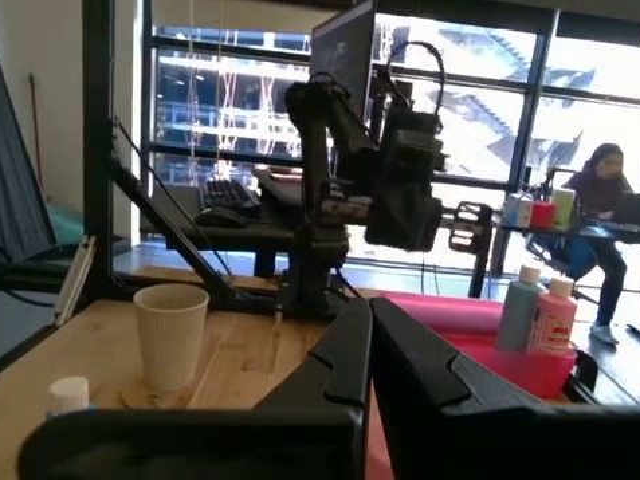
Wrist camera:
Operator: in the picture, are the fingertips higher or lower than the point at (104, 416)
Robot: The fingertips are higher in the picture.
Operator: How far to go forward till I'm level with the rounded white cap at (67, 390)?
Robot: Estimated 174 millimeters.
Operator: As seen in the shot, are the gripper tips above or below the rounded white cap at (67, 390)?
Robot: In the shot, the gripper tips are above the rounded white cap at (67, 390).
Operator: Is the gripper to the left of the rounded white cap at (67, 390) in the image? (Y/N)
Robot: N
